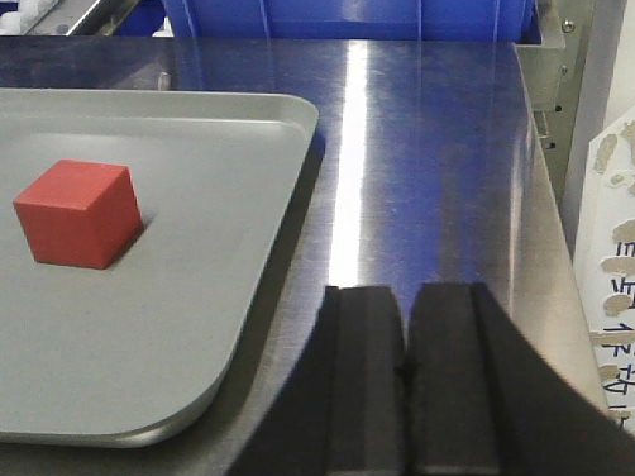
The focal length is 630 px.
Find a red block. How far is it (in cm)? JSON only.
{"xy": [80, 215], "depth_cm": 27.3}
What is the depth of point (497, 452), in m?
0.07
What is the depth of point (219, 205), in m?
0.33
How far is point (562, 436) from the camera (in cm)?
7.1
